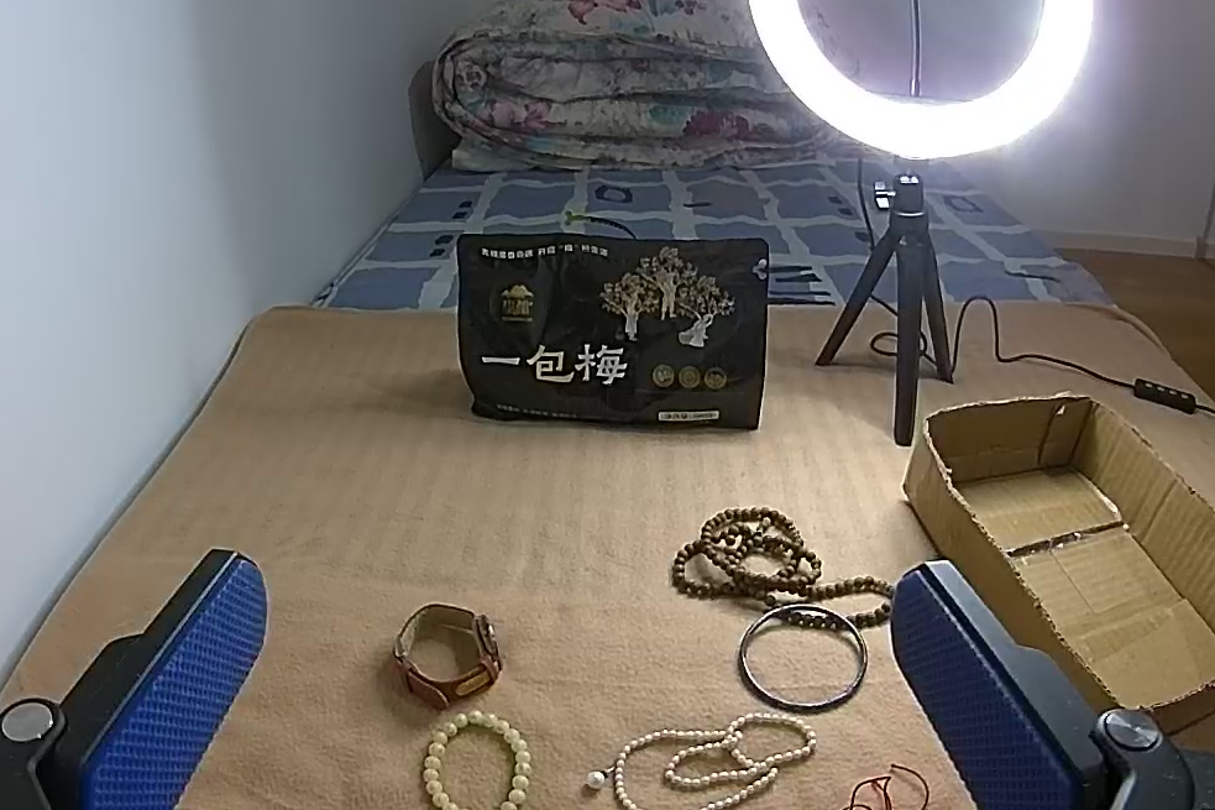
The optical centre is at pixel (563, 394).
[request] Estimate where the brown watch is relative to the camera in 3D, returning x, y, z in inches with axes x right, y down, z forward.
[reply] (-2.7, 6.7, 15.5)
